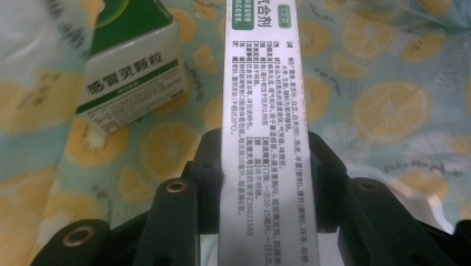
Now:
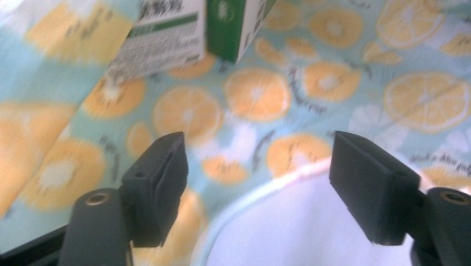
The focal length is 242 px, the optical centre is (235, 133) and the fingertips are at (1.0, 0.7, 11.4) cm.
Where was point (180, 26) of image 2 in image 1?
[162, 73]
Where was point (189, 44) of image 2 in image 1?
[172, 85]
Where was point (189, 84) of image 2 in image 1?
[170, 120]
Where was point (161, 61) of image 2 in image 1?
[148, 105]
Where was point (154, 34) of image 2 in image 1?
[139, 87]
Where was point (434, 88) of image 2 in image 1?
[397, 97]
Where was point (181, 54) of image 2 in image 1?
[166, 94]
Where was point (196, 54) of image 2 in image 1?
[179, 90]
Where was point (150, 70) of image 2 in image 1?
[139, 114]
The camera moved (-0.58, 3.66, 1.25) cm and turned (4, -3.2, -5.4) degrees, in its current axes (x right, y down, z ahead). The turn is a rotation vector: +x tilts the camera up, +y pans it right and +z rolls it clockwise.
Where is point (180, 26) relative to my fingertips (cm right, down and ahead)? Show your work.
In image 1: (162, 73)
Lens distortion: small
Corrected for the turn = (162, 73) rotated by (-4, 3.2, 5.4) degrees = (182, 86)
Parallax in y = 86 − 26 = 60 px
Pixels from centre = 86 − 133 = -47 px
Depth = (focal length × move down − pixels from centre × move ahead) / parallax = (242 × 3.66 − (-47) × 1.25) / 60 = (885.72 − (-58.75)) / 60 = 944.47 / 60 = 15.7 cm
Right of the camera = (x − centre x) × depth / focal length = (180 − 235) × 15.7 / 242 = -3.6 cm
Down from the camera = (y − centre y) × depth / focal length = (26 − 133) × 15.7 / 242 = -6.9 cm
From the fingertips = (right, down, depth) − fingertips = (-3.6, -6.9, 15.7) − (1.0, 0.7, 11.4) = (-4.6, -7.6, 4.3) cm
Between the fingers? no
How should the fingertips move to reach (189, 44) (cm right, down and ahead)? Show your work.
In image 1: (172, 85)
Lens distortion: small
Corrected for the turn = (172, 85) rotated by (-4, 3.2, 5.4) degrees = (191, 98)
Parallax in y = 98 − 44 = 54 px
Pixels from centre = 98 − 133 = -35 px
Depth = (focal length × move down − pixels from centre × move ahead) / parallax = (242 × 3.66 − (-35) × 1.25) / 54 = (885.72 − (-43.75)) / 54 = 929.47 / 54 = 17.2 cm
Right of the camera = (x − centre x) × depth / focal length = (189 − 235) × 17.2 / 242 = -3.3 cm
Down from the camera = (y − centre y) × depth / focal length = (44 − 133) × 17.2 / 242 = -6.3 cm
From the fingertips = (right, down, depth) − fingertips = (-3.3, -6.3, 17.2) − (1.0, 0.7, 11.4) = (-4.3, -7.0, 5.8) cm
Between the fingers? no
